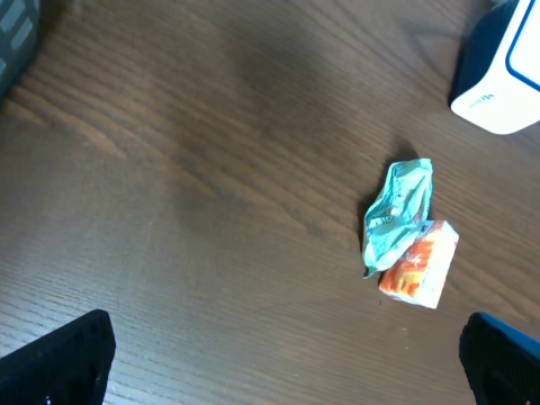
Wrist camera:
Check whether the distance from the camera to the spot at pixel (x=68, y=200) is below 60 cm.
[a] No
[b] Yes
[b]
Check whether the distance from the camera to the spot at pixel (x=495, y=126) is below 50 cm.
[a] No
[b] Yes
[b]
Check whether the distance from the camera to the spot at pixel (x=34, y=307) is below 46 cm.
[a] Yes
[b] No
[a]
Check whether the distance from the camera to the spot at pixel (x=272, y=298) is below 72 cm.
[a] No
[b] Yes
[b]
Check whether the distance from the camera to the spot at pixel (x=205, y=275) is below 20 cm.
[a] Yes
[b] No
[b]
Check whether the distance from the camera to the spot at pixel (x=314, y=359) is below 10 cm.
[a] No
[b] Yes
[a]
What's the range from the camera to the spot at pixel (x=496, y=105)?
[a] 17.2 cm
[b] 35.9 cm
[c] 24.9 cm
[b]
